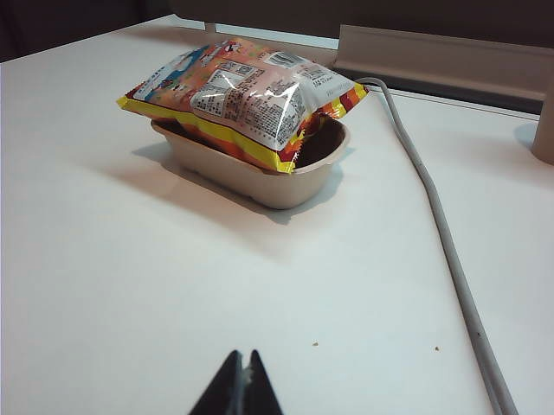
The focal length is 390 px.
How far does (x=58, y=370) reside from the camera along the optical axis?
220mm

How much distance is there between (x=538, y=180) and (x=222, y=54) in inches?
12.21

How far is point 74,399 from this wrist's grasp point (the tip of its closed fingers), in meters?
0.162

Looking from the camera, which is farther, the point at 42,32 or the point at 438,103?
the point at 42,32

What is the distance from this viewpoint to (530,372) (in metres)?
0.213

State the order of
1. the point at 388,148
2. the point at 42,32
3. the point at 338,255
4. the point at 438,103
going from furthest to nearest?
1. the point at 42,32
2. the point at 438,103
3. the point at 388,148
4. the point at 338,255

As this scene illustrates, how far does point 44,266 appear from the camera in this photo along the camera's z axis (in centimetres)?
28.8

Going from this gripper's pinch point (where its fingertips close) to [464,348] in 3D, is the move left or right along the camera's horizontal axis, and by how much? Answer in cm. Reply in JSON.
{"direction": "right", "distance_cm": 11.4}

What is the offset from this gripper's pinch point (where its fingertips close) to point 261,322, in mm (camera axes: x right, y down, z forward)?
(-4, 35, 150)

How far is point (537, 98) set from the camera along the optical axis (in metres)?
0.523

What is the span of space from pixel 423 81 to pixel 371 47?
0.336 ft

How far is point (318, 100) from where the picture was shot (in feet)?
1.060

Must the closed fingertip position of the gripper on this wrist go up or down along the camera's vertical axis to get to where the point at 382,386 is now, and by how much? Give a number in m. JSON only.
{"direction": "down", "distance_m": 0.059}

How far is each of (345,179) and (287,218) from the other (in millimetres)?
81

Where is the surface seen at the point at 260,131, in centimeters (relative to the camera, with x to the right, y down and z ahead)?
(-1.6, -5.5, 29.0)

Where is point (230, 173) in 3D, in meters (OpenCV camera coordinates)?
(-0.043, -0.028, 0.332)

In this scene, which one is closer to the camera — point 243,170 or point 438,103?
point 243,170

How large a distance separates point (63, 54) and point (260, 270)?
0.687 metres

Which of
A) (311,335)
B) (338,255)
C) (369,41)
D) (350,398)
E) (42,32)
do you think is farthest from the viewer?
(42,32)

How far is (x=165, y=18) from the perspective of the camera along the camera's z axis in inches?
38.12

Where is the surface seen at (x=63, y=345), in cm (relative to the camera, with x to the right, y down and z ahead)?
(-12.9, 8.2, 23.4)

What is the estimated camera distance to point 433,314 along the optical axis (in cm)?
24.7

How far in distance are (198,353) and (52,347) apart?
8.7 centimetres

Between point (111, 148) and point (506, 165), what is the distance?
41.2cm

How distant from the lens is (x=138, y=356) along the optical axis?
0.227 metres

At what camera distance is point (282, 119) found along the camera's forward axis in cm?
29.3
